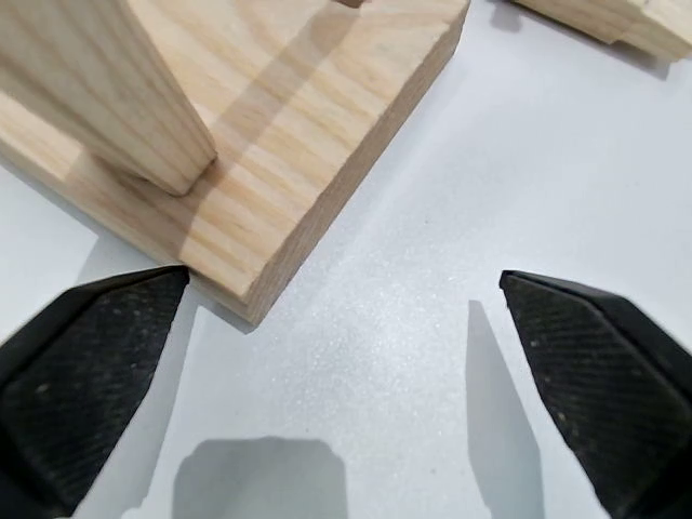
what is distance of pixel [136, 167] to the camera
3.2 in
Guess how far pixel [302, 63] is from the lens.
4.5 in
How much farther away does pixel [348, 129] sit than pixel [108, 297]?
1.7 in
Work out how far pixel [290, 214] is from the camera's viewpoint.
3.9 in
